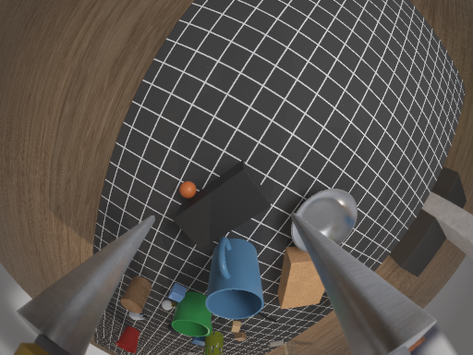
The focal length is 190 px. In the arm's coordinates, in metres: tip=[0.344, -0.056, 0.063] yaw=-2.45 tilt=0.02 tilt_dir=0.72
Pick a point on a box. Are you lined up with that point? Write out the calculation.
Box: pixel (222, 205)
Spot straight below the gripper: (229, 165)
Offset right in the picture: about -0.010 m
Offset up in the picture: about -0.041 m
Picture right, in the arm's axes = (cos(yaw), sin(yaw)) = (cos(-2.45), sin(-2.45)) = (-0.770, -0.638)
Picture up, in the arm's axes = (-sin(yaw), cos(yaw)) = (0.638, -0.770)
Move = offset right * picture right + offset up * picture up = -0.010 * (-0.770, -0.638) + (-0.041) * (0.638, -0.770) = (-0.018, 0.038) m
Goal = tip + move = (0.344, -0.056) + (-0.018, 0.038) = (0.326, -0.018) m
Distance to move = sqrt((-0.018)^2 + 0.038^2) = 0.042 m
Lined up (within 0.02 m)? 0.042 >= 0.02, so no
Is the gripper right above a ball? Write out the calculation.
Ball: pixel (187, 189)
Spot straight below the gripper: (229, 165)
Offset right in the picture: about -0.061 m
Offset up in the picture: about -0.028 m
Picture right, in the arm's axes = (cos(yaw), sin(yaw)) = (cos(-2.45), sin(-2.45)) = (-0.770, -0.638)
Picture up, in the arm's axes = (-sin(yaw), cos(yaw)) = (0.638, -0.770)
Move = offset right * picture right + offset up * picture up = -0.061 * (-0.770, -0.638) + (-0.028) * (0.638, -0.770) = (0.029, 0.060) m
Goal = tip + move = (0.344, -0.056) + (0.029, 0.060) = (0.373, 0.004) m
Distance to move = sqrt(0.029^2 + 0.060^2) = 0.067 m
Lined up (within 0.02 m)? 0.067 >= 0.02, so no
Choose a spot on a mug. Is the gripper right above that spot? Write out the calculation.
Mug: pixel (236, 279)
Spot straight below the gripper: (229, 165)
Offset right in the picture: about 0.007 m
Offset up in the picture: about -0.130 m
Picture right, in the arm's axes = (cos(yaw), sin(yaw)) = (cos(-2.45), sin(-2.45)) = (-0.770, -0.638)
Picture up, in the arm's axes = (-sin(yaw), cos(yaw)) = (0.638, -0.770)
Move = offset right * picture right + offset up * picture up = 0.007 * (-0.770, -0.638) + (-0.130) * (0.638, -0.770) = (-0.088, 0.096) m
Goal = tip + move = (0.344, -0.056) + (-0.088, 0.096) = (0.256, 0.040) m
Distance to move = sqrt((-0.088)^2 + 0.096^2) = 0.130 m
Lined up (within 0.02 m)? 0.130 >= 0.02, so no
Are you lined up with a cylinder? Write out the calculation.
Cylinder: pixel (136, 294)
Spot straight below the gripper: (229, 165)
Offset right in the picture: about -0.207 m
Offset up in the picture: about -0.257 m
Picture right, in the arm's axes = (cos(yaw), sin(yaw)) = (cos(-2.45), sin(-2.45)) = (-0.770, -0.638)
Picture up, in the arm's axes = (-sin(yaw), cos(yaw)) = (0.638, -0.770)
Move = offset right * picture right + offset up * picture up = -0.207 * (-0.770, -0.638) + (-0.257) * (0.638, -0.770) = (-0.005, 0.330) m
Goal = tip + move = (0.344, -0.056) + (-0.005, 0.330) = (0.339, 0.274) m
Distance to move = sqrt((-0.005)^2 + 0.330^2) = 0.330 m
Lined up (within 0.02 m)? 0.330 >= 0.02, so no
